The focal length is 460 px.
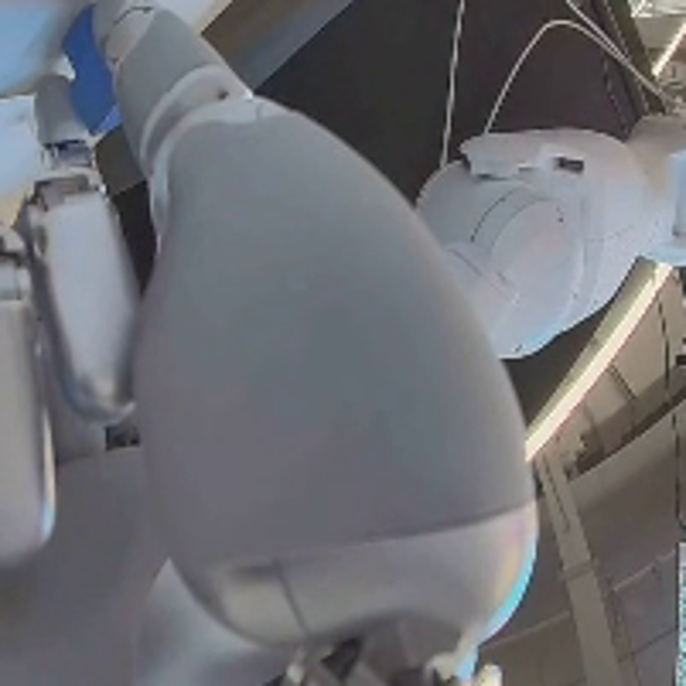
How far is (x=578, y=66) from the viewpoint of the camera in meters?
0.619

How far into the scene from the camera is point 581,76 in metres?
0.626

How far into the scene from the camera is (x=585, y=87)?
2.082 ft

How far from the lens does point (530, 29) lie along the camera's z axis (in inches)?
23.65

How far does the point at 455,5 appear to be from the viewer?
59.0cm

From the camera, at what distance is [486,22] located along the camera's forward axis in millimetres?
598

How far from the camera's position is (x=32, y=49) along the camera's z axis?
94 millimetres

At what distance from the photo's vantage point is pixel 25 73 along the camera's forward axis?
0.100 metres
